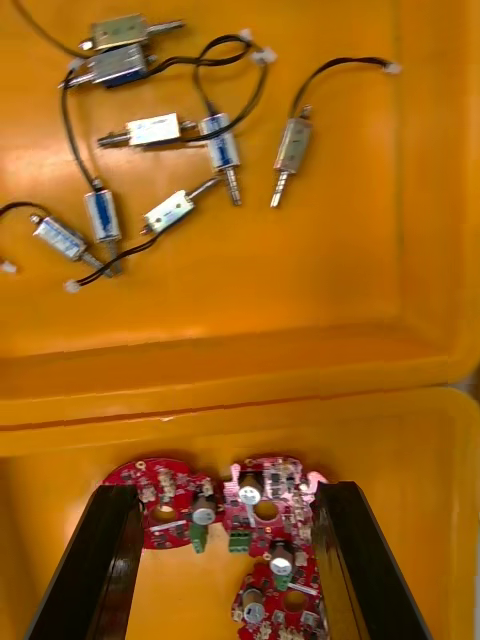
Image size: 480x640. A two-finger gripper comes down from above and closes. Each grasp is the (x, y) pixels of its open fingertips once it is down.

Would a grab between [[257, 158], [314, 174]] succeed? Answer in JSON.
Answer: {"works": true}

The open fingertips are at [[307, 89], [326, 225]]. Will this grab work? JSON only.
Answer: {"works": false, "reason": "slips"}

